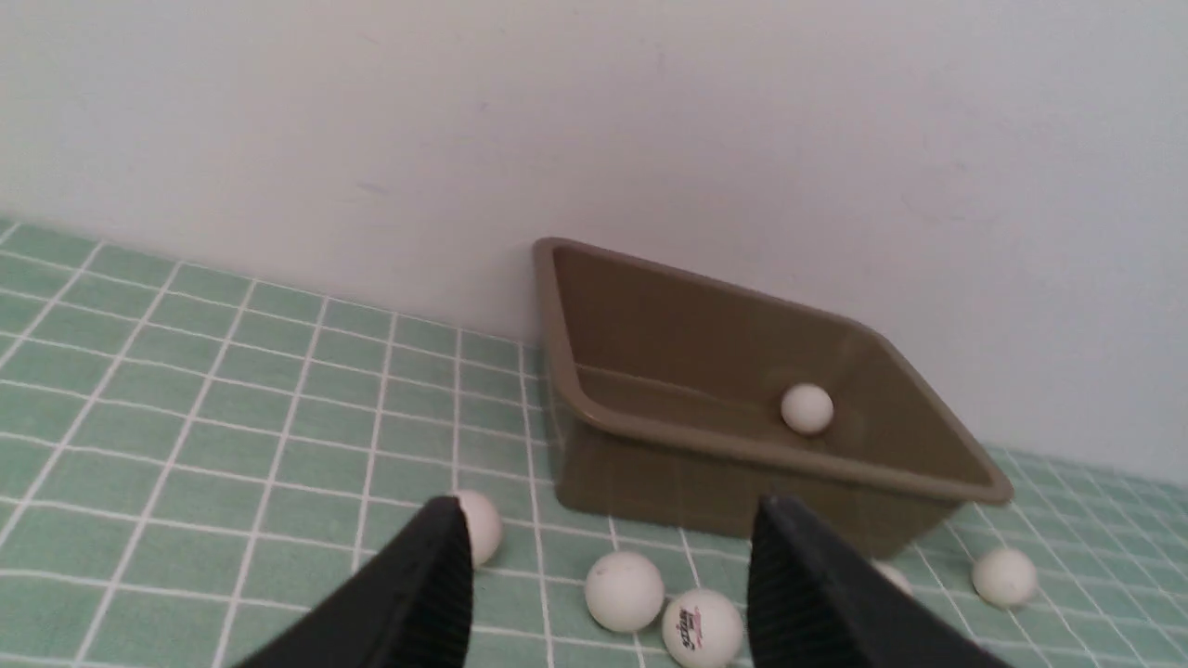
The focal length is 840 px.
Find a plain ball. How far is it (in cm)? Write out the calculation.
Position in the image: (625, 585)
Opposite edges: (585, 591), (664, 591)
Apparent size = 664 - 585 = 79 px
True size ≈ 4.0 cm
Distance = focal length × true size / apparent size = 840 × 4.0 / 79 = 42.5 cm
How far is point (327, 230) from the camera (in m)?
0.58
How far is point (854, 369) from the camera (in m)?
0.68
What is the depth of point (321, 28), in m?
0.51
